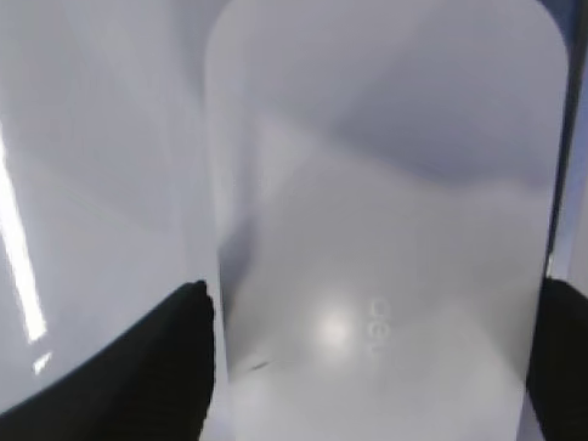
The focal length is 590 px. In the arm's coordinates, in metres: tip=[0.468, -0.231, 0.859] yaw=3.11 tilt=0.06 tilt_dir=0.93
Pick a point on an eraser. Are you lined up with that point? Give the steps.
Eraser: at (385, 252)
Spot straight below the gripper: (368, 317)
Offset right in the picture ≈ 0.003 m
Offset up in the picture ≈ 0.018 m
Picture right, in the arm's axes = (cos(yaw), sin(yaw)) = (cos(3.11), sin(3.11)) = (-1.000, 0.032)
Picture up, in the arm's axes = (-sin(yaw), cos(yaw)) = (-0.032, -1.000)
Move = offset right × picture right + offset up × picture up = 0.003 × (-1.000, 0.032) + 0.018 × (-0.032, -1.000) = (-0.004, -0.018) m
Goal = tip + move = (0.468, -0.231) + (-0.004, -0.018) = (0.464, -0.249) m
Length of the move = √((-0.004)² + (-0.018)²) = 0.018 m
Lined up (within 0.02 m)? 0.018 < 0.02, so yes
